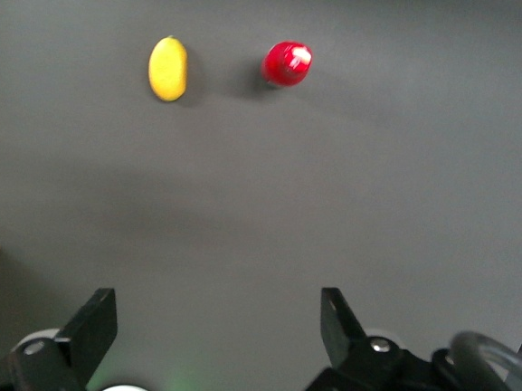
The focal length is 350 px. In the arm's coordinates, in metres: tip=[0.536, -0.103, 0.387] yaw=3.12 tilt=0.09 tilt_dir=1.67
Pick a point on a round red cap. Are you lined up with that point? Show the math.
Round red cap: at (286, 63)
Where the gripper would land: (228, 154)
Offset right in the image ≈ 0.063 m
Offset up in the image ≈ 0.116 m
Image right, in the arm's axes = (cos(yaw), sin(yaw)) = (cos(3.12), sin(3.12)) = (-1.000, 0.022)
Image up, in the arm's axes = (-sin(yaw), cos(yaw)) = (-0.022, -1.000)
Move = offset right * image right + offset up * image up = 0.063 * (-1.000, 0.022) + 0.116 * (-0.022, -1.000) = (-0.066, -0.115) m
Target = tip + move = (0.536, -0.103) + (-0.066, -0.115) = (0.470, -0.218) m
Length of the move = sqrt((-0.066)^2 + (-0.115)^2) = 0.133 m
Lined up (within 0.02 m)? 0.133 >= 0.02, so no
